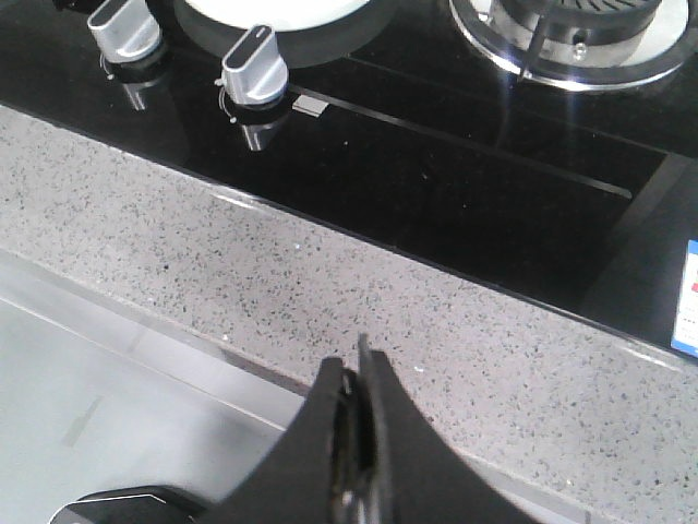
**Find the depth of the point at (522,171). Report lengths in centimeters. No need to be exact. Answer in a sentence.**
The picture puts the point at (522,171) at a depth of 32 cm.

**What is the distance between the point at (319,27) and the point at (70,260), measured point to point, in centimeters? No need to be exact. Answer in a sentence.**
Going straight from the point at (319,27) to the point at (70,260) covers 23 cm.

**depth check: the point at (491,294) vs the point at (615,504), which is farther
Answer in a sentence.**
Comparing how far the point at (491,294) and the point at (615,504) are from the camera, the farther is the point at (491,294).

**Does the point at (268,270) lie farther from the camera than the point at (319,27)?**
No.

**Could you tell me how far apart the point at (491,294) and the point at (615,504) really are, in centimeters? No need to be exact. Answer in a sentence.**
The distance separating the point at (491,294) and the point at (615,504) is roughly 11 cm.

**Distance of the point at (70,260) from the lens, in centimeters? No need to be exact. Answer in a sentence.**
The point at (70,260) lies at roughly 30 cm from the camera.

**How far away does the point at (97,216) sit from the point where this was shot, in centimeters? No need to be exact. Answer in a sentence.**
In camera coordinates, the point at (97,216) has a depth of 32 cm.

